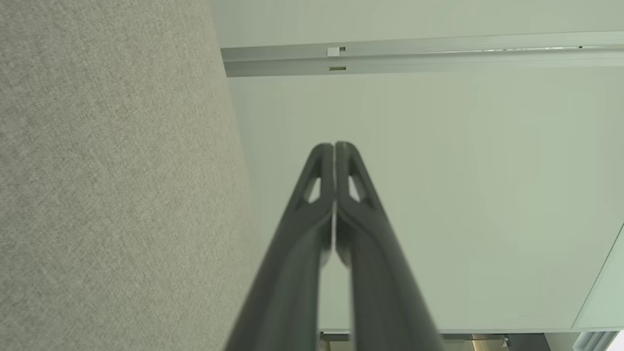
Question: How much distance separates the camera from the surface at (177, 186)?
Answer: 30.2 cm

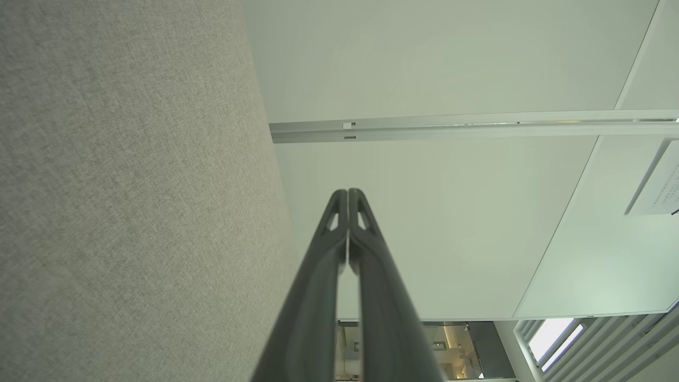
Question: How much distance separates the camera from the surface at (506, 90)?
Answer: 64.4 cm

